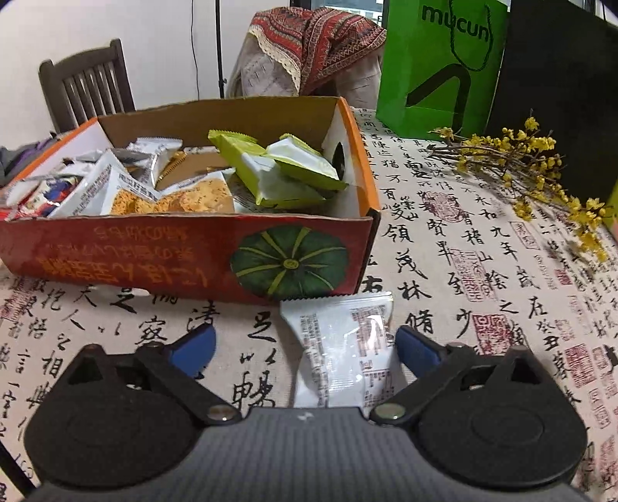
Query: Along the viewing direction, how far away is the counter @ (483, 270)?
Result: 20.1 centimeters
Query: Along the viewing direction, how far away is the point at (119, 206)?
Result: 16.2 centimeters
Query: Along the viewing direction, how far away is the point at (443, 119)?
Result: 37.5 centimeters
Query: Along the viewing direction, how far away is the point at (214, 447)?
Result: 4.6 centimeters
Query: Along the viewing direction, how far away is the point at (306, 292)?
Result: 16.0 centimeters
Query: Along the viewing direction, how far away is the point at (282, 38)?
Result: 78.6 centimeters
